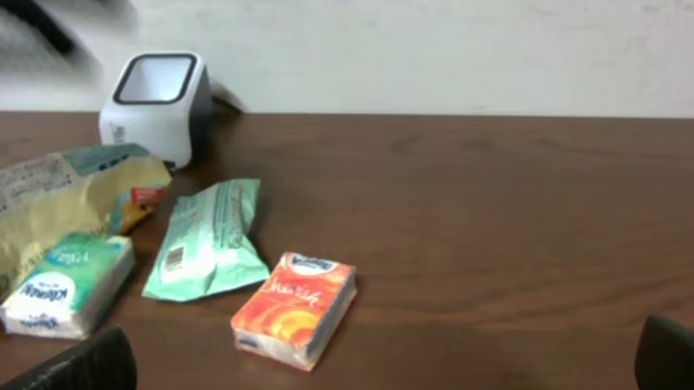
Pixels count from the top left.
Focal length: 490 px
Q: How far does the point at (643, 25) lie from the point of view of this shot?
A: 0.519 m
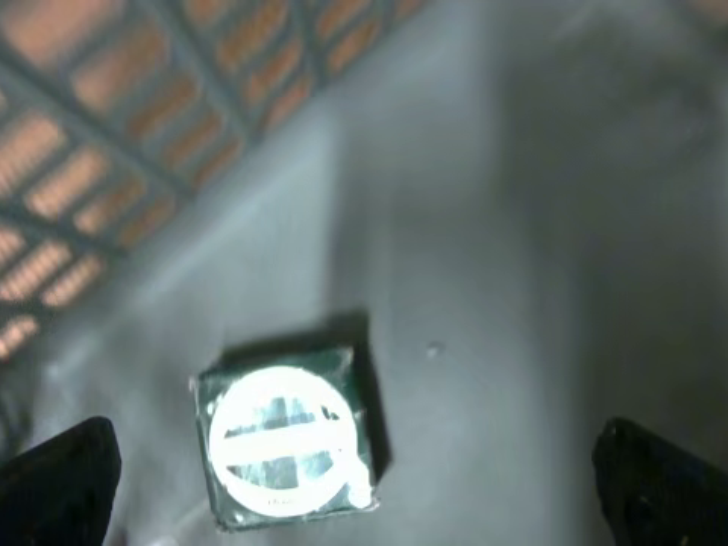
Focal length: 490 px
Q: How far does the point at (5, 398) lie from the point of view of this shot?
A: 0.197 m
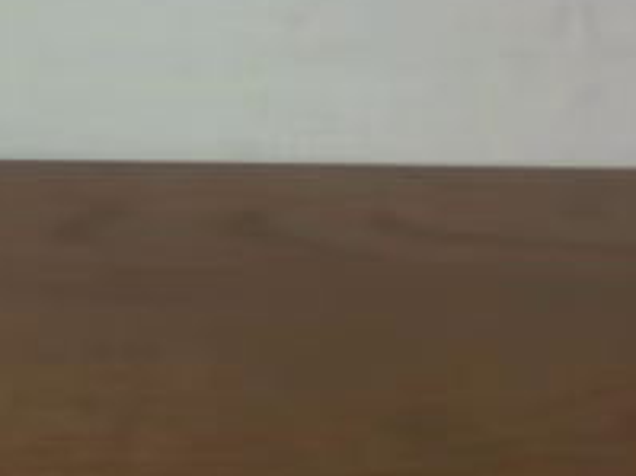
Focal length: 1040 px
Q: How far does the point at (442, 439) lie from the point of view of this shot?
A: 0.407 m
